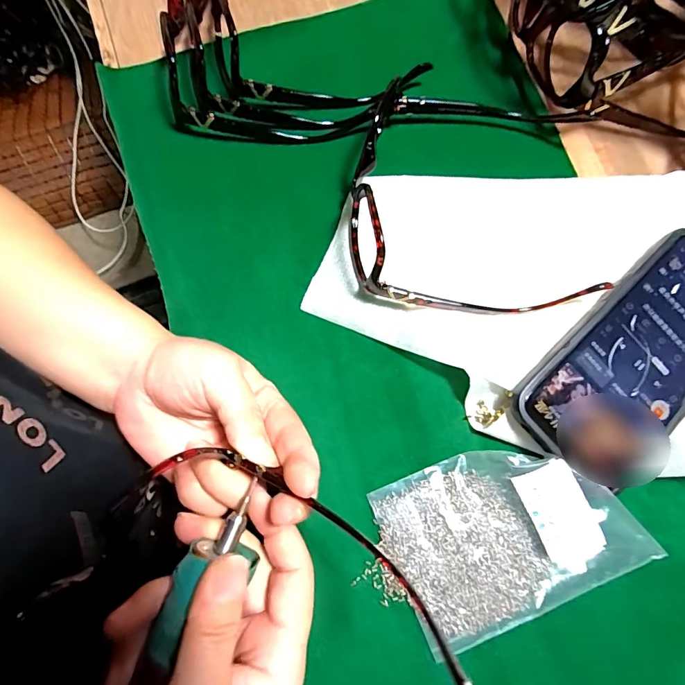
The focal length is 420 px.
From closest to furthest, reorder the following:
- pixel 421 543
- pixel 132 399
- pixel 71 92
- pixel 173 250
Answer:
pixel 132 399, pixel 421 543, pixel 173 250, pixel 71 92

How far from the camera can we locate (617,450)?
9.33 inches

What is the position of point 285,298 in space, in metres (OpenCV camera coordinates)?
(-0.037, -0.029, 0.274)

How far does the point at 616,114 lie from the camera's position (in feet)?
0.966

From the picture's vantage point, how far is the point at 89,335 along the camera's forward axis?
0.762 ft

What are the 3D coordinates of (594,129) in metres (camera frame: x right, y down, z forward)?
(0.183, -0.155, 0.304)

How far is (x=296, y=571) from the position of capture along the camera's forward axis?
0.184m

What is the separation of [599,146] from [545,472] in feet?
0.778

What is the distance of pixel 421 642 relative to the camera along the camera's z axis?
0.758ft

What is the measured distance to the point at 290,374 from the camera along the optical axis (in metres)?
0.264

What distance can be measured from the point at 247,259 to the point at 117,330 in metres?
0.092

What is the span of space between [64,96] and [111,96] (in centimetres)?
64.3

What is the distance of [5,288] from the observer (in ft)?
0.761

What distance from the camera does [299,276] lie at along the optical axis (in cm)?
27.8

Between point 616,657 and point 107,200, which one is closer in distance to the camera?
point 616,657

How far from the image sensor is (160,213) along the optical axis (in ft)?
0.928

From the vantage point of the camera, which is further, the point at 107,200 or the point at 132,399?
the point at 107,200

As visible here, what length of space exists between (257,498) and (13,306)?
173 mm

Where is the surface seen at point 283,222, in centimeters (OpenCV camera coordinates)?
(-4.0, -8.1, 28.6)

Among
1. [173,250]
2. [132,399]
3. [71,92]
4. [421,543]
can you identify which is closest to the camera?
[132,399]

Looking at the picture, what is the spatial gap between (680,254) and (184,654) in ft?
1.093

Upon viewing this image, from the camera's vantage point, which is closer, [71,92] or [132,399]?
[132,399]

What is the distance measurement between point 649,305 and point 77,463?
12.87 inches
